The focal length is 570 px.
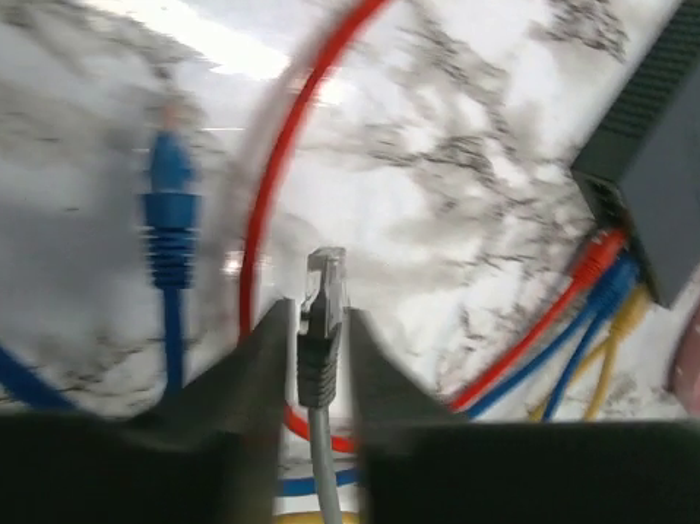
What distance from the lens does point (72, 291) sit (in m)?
0.140

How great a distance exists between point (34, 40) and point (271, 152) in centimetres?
6.0

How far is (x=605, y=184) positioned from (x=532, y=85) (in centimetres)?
6.1

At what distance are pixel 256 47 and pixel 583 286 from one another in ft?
0.710

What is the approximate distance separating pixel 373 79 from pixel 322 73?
0.023m

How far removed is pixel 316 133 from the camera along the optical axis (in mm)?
166

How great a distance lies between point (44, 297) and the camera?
136mm

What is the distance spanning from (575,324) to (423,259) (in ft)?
0.437

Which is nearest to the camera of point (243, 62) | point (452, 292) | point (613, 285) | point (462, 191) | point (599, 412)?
point (243, 62)

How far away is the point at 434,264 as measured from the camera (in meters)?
0.228

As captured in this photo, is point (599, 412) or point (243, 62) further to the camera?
point (599, 412)

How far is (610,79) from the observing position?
0.253 meters

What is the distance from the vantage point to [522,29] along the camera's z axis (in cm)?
20.3

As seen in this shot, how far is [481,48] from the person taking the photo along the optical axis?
0.636 feet

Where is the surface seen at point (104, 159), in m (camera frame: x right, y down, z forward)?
(-0.057, -0.024, 0.132)

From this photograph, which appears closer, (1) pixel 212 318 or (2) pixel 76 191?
(2) pixel 76 191

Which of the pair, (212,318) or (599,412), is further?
(599,412)

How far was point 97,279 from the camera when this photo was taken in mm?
143

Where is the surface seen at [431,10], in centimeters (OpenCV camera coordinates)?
(2.5, -7.7, 17.4)

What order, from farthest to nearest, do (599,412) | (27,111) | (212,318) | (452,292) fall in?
(599,412) > (452,292) > (212,318) > (27,111)

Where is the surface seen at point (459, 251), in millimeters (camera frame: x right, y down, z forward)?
(45, -4, 234)

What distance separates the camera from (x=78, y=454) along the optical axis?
1.44 inches

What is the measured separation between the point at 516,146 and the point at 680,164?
103 millimetres
